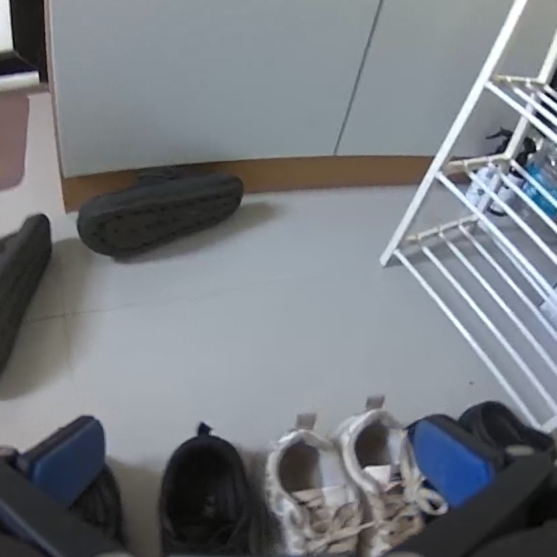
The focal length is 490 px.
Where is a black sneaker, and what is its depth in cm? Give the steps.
Location: (209, 506)
Edge pixels: (160, 489), (252, 489)
Size in pixels = 252 - 160 = 92 px
True size: about 9.6 cm
Distance = focal length * true size / size in pixels = 490 * 9.6 / 92 = 51.1 cm
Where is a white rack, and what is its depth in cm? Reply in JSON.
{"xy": [490, 268], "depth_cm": 91.0}
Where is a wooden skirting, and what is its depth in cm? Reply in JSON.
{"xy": [316, 172], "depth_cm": 92.2}
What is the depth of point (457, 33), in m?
0.724
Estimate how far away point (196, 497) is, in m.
0.509
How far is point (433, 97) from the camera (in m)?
0.839
